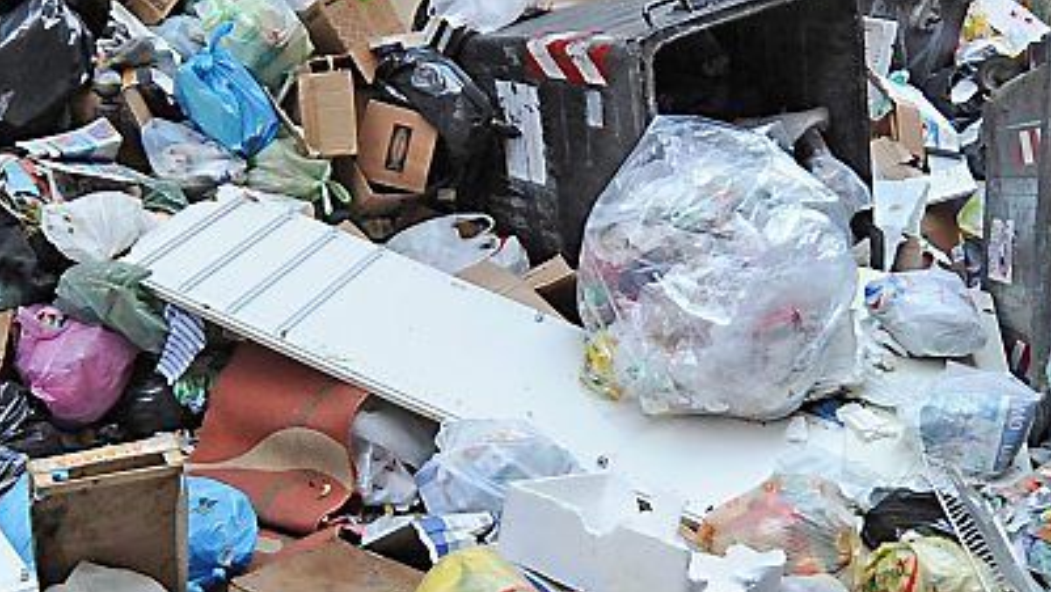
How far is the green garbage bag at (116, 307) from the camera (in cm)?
382.4
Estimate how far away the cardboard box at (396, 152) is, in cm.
467.6
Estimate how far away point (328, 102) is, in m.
4.590
